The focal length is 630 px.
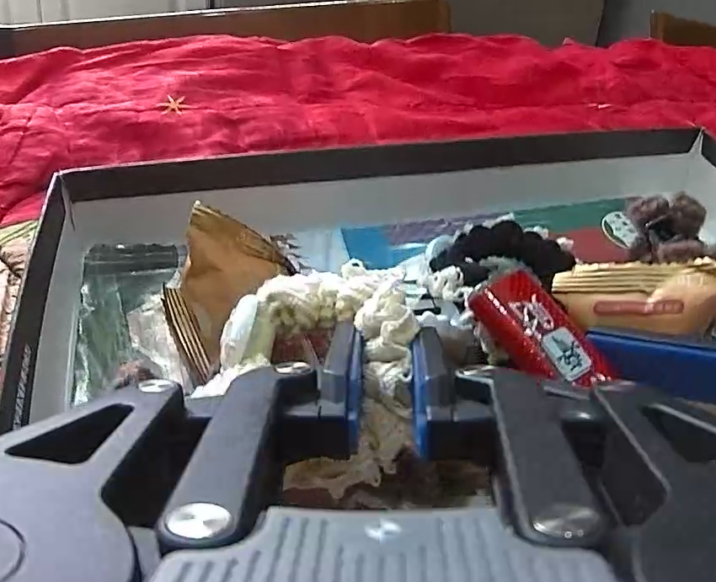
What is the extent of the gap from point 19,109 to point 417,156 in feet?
0.786

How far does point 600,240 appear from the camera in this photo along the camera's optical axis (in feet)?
0.876

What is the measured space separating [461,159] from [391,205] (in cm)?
3.7

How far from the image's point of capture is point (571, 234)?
268 mm

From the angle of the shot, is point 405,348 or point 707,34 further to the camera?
point 707,34

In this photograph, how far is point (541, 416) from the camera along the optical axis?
0.089 m

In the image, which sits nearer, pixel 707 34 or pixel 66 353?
pixel 66 353

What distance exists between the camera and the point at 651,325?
0.182 m

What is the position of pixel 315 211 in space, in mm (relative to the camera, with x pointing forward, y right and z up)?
(256, -18, 32)

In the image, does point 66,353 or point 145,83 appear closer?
point 66,353

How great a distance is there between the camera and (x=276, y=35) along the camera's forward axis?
20.28 inches

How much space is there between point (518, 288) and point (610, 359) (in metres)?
0.036

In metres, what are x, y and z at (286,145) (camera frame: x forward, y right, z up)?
(0.322, -0.038, 0.076)

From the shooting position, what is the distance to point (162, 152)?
31.1cm

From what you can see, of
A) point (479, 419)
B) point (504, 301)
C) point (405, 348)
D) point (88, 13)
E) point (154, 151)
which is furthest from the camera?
point (88, 13)

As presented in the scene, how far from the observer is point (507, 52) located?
0.443 metres

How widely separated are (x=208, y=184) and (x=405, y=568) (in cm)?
20.9

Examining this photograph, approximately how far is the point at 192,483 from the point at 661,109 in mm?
424

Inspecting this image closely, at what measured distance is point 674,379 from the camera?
0.160m

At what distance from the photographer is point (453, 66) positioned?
1.352 feet

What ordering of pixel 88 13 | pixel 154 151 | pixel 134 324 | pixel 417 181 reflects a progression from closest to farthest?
pixel 134 324 → pixel 417 181 → pixel 154 151 → pixel 88 13

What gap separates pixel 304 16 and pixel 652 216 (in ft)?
1.296

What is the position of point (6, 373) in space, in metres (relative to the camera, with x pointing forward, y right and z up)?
(0.152, -0.096, -0.026)
